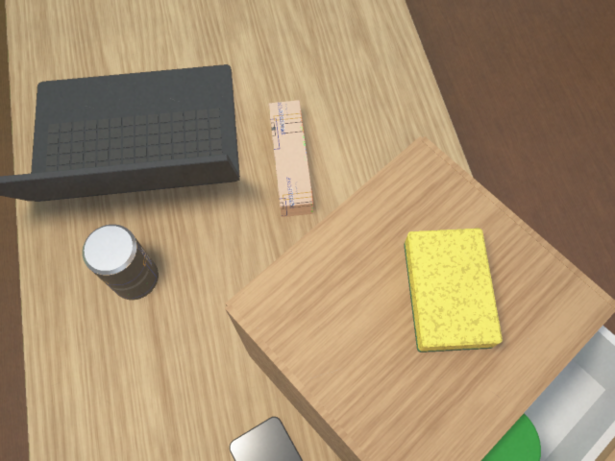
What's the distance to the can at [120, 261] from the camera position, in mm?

702

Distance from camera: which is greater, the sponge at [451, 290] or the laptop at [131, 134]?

laptop

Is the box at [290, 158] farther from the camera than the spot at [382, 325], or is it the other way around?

box at [290, 158]

